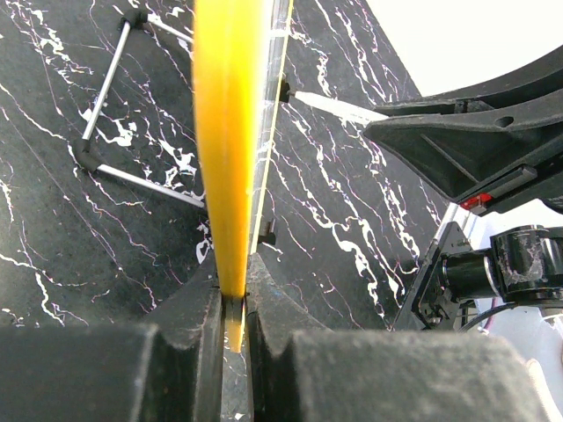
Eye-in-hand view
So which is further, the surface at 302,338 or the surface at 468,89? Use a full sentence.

Of the surface at 302,338 and the surface at 468,89, the one sitting further away is the surface at 468,89.

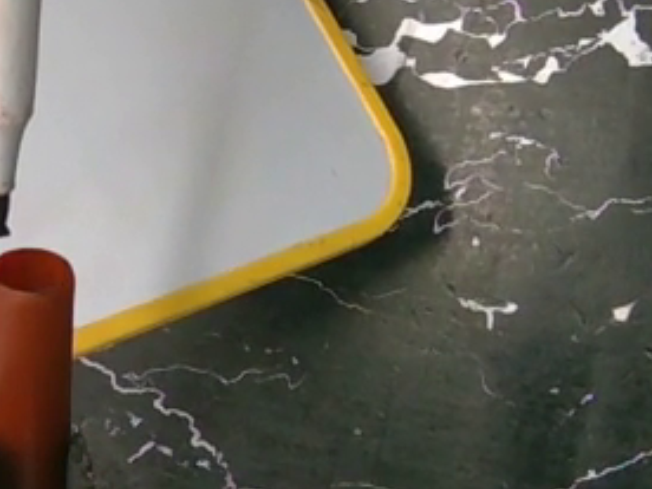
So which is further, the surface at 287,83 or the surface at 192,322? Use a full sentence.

Of the surface at 287,83 and the surface at 192,322, the one sitting further away is the surface at 192,322.

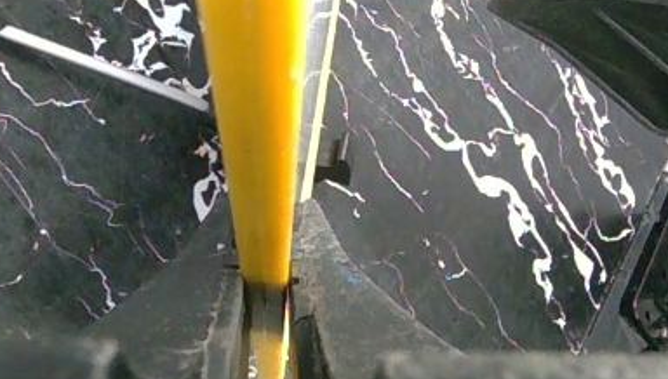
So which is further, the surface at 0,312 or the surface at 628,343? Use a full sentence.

Of the surface at 0,312 and the surface at 628,343, the one sitting further away is the surface at 628,343.

